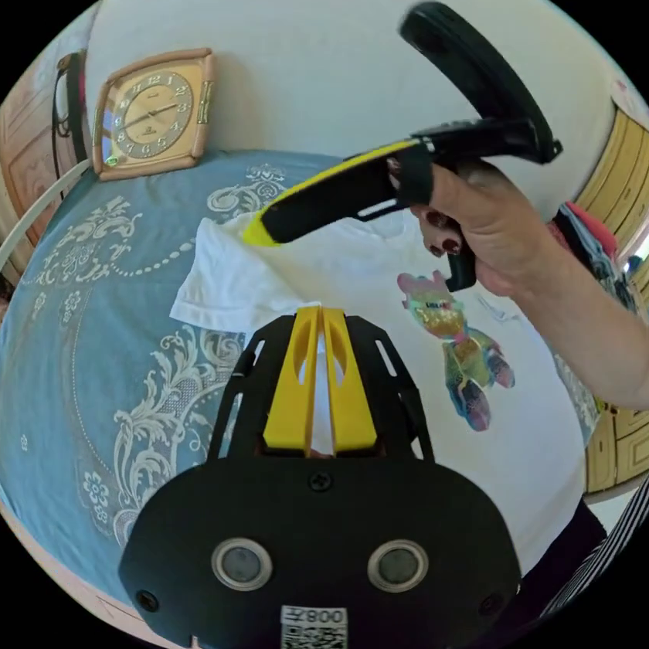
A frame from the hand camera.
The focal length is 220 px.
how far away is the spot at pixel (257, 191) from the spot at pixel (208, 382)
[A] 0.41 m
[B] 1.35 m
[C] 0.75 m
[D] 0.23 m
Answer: [A]
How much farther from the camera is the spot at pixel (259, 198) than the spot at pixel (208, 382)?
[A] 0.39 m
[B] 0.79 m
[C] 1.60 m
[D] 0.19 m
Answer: [D]
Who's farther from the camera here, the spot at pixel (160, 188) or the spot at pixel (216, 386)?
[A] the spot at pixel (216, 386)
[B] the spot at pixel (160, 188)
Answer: [B]
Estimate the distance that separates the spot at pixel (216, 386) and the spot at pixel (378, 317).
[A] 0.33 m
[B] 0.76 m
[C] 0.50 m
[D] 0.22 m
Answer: [D]
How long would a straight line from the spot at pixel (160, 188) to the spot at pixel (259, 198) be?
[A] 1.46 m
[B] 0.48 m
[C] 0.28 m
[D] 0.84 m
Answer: [C]
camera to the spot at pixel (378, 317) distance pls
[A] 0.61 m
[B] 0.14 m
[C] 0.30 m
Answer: [C]
